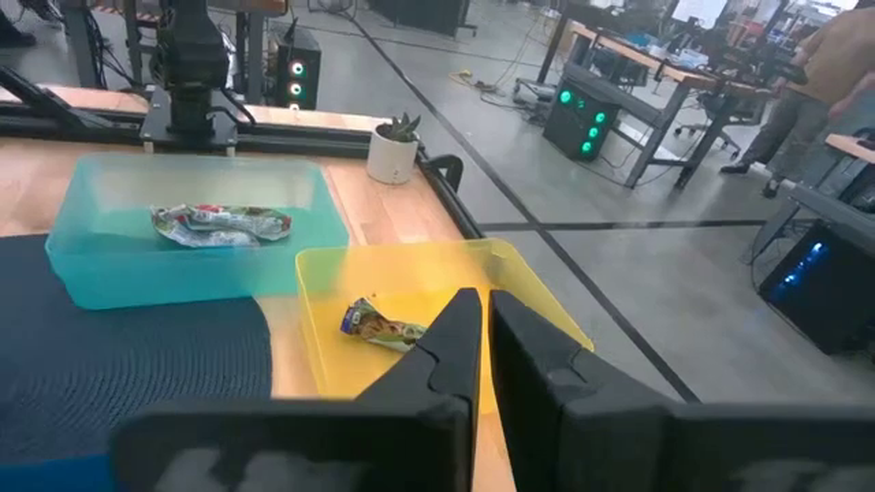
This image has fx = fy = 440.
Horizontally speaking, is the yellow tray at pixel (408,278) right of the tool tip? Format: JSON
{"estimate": false}
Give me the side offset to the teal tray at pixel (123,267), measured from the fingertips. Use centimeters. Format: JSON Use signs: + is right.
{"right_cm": -28.2}
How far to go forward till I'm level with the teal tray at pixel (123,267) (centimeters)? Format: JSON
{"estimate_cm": 24.9}
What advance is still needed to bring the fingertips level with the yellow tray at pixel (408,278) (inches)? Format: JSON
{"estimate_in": 14.6}
